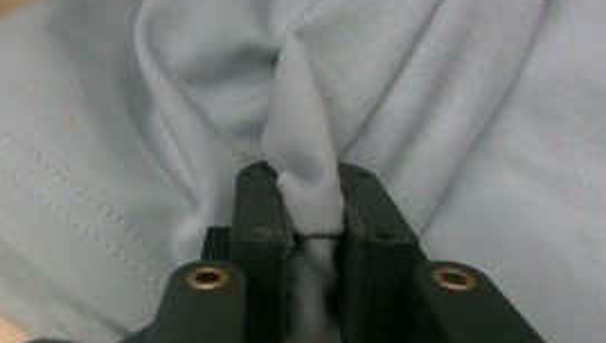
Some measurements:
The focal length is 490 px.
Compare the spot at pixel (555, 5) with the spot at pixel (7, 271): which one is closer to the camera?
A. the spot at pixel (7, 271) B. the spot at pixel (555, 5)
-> A.
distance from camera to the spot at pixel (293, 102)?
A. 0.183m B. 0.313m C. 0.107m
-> C.
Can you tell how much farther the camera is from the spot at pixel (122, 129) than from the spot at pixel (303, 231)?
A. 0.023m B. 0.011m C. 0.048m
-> C.
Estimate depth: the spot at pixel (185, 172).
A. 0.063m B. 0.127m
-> B.
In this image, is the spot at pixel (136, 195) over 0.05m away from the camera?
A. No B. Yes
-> B.
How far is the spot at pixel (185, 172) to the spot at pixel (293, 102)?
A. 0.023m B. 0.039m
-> B.
